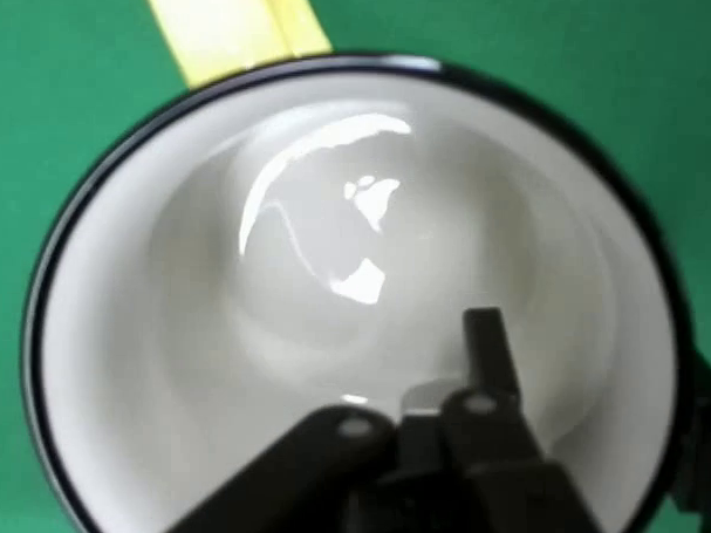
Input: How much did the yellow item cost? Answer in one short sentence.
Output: The photo can't tell us what it cost.
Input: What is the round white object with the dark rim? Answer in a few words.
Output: A bowl or cup
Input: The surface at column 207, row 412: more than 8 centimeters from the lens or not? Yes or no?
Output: yes
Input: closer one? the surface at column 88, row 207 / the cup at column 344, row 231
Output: surface at column 88, row 207
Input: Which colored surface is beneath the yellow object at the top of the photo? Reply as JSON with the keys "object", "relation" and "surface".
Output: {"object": "yellow object", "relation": "on", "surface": "green surface"}
